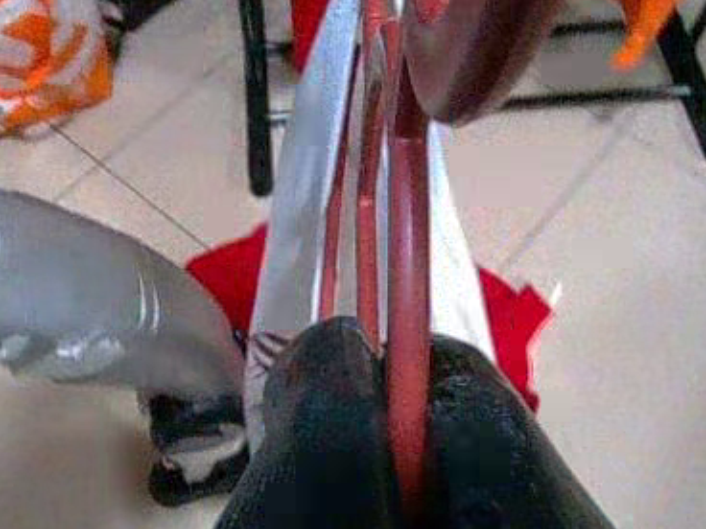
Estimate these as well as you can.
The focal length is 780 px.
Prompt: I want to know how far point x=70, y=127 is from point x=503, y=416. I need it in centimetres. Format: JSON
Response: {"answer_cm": 124.7}

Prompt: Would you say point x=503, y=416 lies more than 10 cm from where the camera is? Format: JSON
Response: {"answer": false}

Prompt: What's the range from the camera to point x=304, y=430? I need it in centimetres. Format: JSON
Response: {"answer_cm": 6.6}

